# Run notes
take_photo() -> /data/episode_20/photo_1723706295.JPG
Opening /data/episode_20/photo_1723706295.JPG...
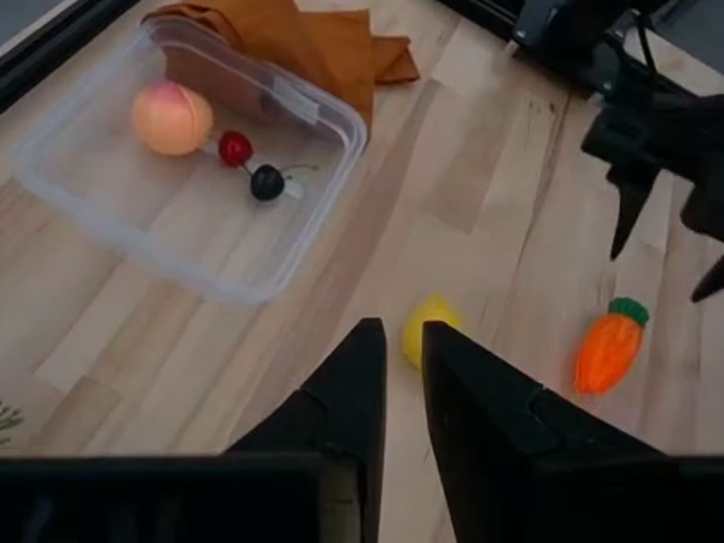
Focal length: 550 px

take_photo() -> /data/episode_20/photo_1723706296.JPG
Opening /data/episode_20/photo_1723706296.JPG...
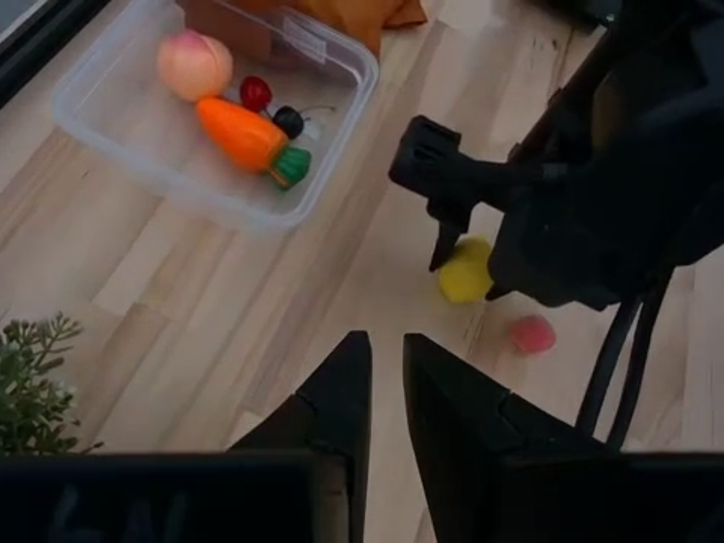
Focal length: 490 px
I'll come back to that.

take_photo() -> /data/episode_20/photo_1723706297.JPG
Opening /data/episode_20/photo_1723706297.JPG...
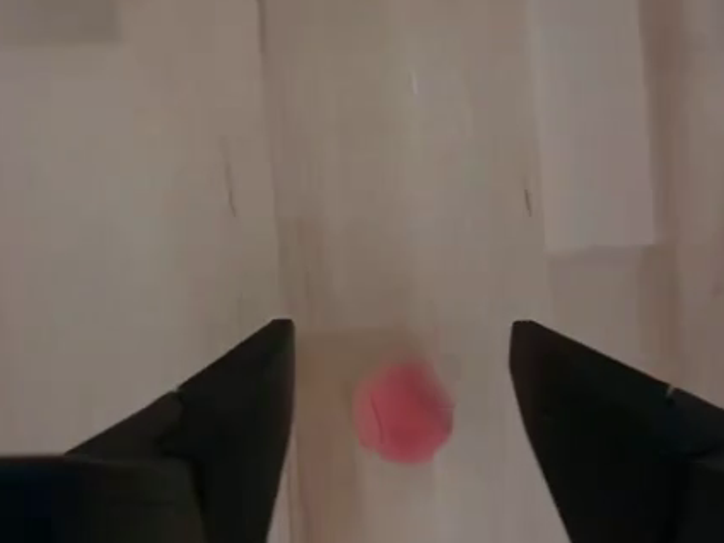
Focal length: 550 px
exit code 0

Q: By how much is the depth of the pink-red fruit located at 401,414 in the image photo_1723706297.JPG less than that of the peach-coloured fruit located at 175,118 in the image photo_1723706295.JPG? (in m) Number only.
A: 0.194
